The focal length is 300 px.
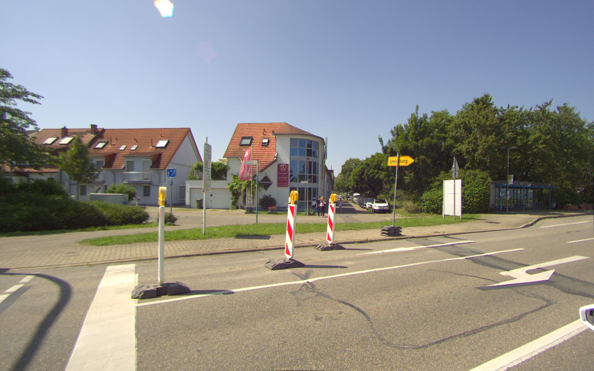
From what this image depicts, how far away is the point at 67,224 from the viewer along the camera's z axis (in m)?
13.1

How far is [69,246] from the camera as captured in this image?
7886 millimetres

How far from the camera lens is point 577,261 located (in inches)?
264

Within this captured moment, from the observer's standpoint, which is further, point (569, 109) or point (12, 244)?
point (569, 109)

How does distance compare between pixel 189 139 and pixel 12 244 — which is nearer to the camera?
pixel 12 244

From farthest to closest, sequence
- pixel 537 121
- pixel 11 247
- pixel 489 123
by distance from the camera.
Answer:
1. pixel 537 121
2. pixel 489 123
3. pixel 11 247

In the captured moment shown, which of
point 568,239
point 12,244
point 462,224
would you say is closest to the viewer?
point 12,244

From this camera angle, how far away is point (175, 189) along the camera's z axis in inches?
1505

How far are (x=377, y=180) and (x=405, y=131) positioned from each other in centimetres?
866

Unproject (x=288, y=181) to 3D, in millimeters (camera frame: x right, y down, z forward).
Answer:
(-1157, -641, 33352)

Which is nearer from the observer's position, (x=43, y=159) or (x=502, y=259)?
(x=502, y=259)

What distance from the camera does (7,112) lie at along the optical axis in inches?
583

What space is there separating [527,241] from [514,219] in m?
8.40

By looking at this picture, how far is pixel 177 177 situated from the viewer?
1523 inches

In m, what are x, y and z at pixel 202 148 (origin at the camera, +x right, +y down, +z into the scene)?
(-3.21, -1.25, 10.05)

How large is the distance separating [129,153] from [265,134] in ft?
51.9

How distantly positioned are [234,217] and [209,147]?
1126 cm

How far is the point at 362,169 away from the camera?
3881 centimetres

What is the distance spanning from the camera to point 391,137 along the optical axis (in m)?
31.8

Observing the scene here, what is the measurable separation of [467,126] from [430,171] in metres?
4.84

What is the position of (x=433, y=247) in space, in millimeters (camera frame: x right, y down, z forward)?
(3820, 1618, 8636)

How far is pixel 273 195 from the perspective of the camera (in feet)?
109

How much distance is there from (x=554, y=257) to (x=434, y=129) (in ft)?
71.9
